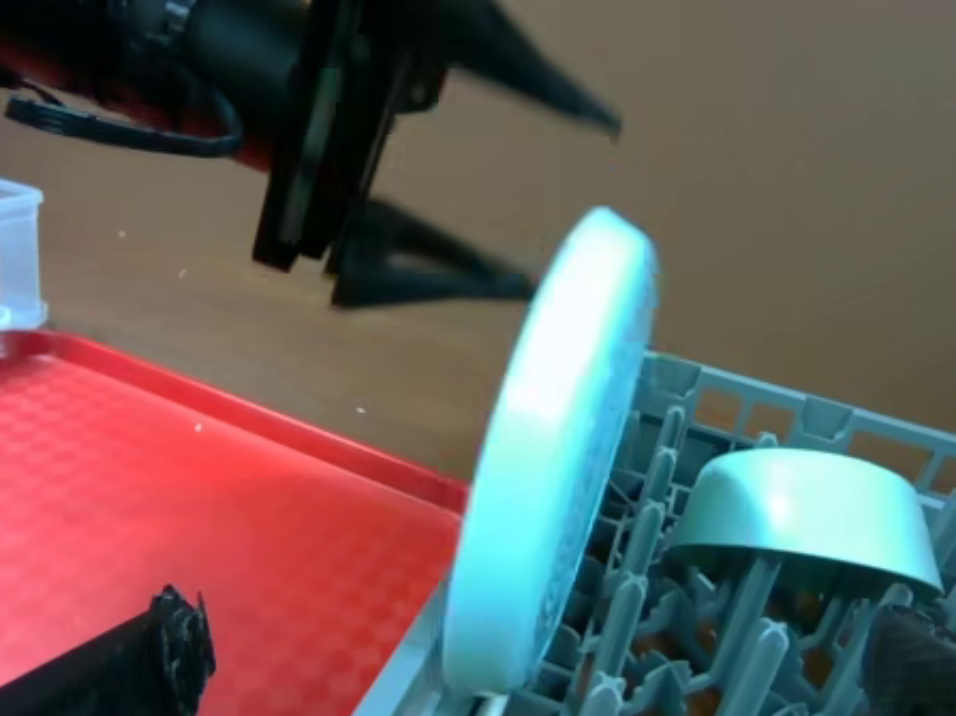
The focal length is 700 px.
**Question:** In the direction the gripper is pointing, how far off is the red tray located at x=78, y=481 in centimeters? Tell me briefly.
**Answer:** 25.8 cm in the pointing direction.

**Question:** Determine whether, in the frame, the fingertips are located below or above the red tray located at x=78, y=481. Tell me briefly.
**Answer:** The fingertips appear below the red tray located at x=78, y=481 in the frame.

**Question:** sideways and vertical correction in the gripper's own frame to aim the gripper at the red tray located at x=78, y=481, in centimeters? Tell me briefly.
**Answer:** Move the gripper 26.1 cm left and 14.3 cm down.

